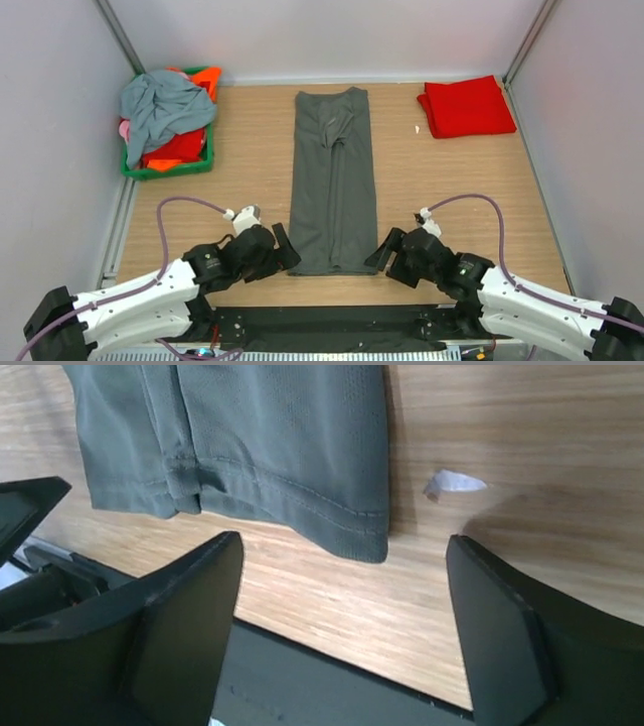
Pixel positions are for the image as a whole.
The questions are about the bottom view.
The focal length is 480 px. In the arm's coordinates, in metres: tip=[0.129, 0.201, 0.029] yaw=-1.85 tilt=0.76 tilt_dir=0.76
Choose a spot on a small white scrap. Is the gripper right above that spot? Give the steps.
Small white scrap: at (452, 483)
Spot straight below the gripper: (364, 530)
Error right in the picture ~ 0.023 m
Error up in the picture ~ 0.020 m
Picture right, in the arm's axes = (cos(yaw), sin(yaw)) = (cos(-1.85), sin(-1.85)) = (-0.276, -0.961)
Picture up, in the arm's axes = (-sin(yaw), cos(yaw)) = (0.961, -0.276)
Move = error right * picture right + error up * picture up = 0.023 * (-0.276, -0.961) + 0.020 * (0.961, -0.276) = (0.013, -0.028) m
Target = tip + move = (0.129, 0.201) + (0.013, -0.028) = (0.142, 0.173) m
Distance to move = sqrt(0.013**2 + (-0.028)**2) = 0.031 m
Lined up (within 0.02 m)? 0.031 >= 0.02, so no
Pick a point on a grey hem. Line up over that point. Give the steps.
Grey hem: at (295, 507)
Spot straight below the gripper: (364, 530)
Error right in the picture ~ -0.036 m
Error up in the picture ~ -0.006 m (measured parallel to the ground, though from here the point appears above the landing spot)
Picture right, in the arm's axes = (cos(yaw), sin(yaw)) = (cos(-1.85), sin(-1.85)) = (-0.276, -0.961)
Picture up, in the arm's axes = (-sin(yaw), cos(yaw)) = (0.961, -0.276)
Move = error right * picture right + error up * picture up = -0.036 * (-0.276, -0.961) + (-0.006) * (0.961, -0.276) = (0.004, 0.036) m
Target = tip + move = (0.129, 0.201) + (0.004, 0.036) = (0.133, 0.237) m
Distance to move = sqrt(0.004**2 + 0.036**2) = 0.036 m
Lined up to begin with (within 0.02 m)? 0.036 >= 0.02, so no
